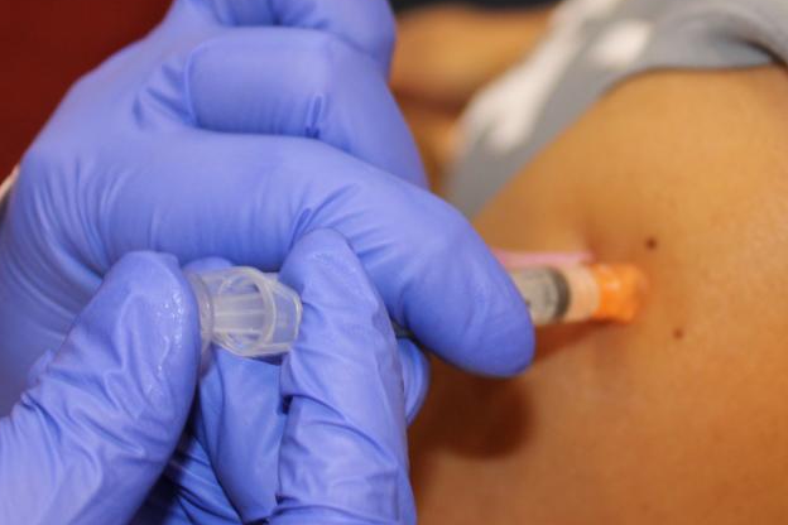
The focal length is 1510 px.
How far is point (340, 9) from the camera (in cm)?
35.9
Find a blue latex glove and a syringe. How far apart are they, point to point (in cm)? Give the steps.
Blue latex glove: at (229, 167), depth ≈ 32.7 cm
Syringe: at (278, 308), depth ≈ 31.2 cm
Offset in the image plane ≈ 3.3 cm
Depth offset = 32.7 − 31.2 = 1.5 cm
Straight-line distance = √(offset in the image plane² + depth offset²) = √(3.3² + 1.5²) = 3.6 cm
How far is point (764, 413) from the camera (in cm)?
34.0
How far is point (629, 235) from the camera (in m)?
0.35
